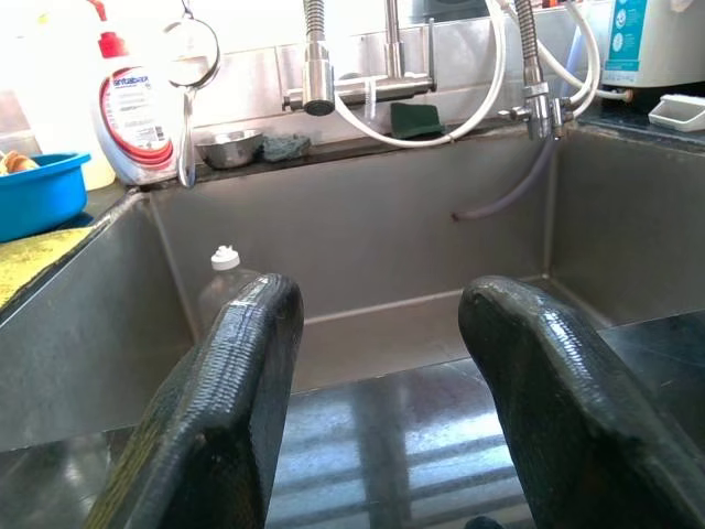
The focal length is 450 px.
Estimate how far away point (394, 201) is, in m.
0.563
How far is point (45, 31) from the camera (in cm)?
45.8
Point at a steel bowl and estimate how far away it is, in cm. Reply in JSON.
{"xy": [231, 149], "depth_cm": 51.7}
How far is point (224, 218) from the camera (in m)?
0.538
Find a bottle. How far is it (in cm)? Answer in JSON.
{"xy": [228, 280], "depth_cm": 46.4}
